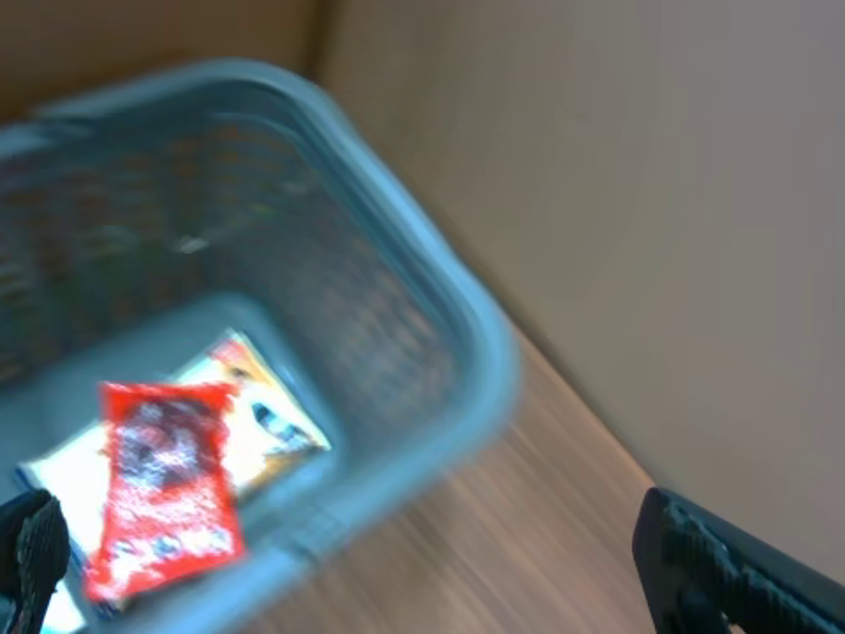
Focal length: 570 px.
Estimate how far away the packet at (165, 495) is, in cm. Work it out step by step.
Real size ≈ 15.1 cm
Endpoints: (164, 581), (167, 385)
Apparent size = √((167 − 164)² + (581 − 385)²) = 196 px
Depth = focal length × real size ÷ apparent size = 570 × 15.1 ÷ 196 = 43.9 cm
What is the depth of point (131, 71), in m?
0.396
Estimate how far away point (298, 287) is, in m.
0.506
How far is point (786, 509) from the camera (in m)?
0.533
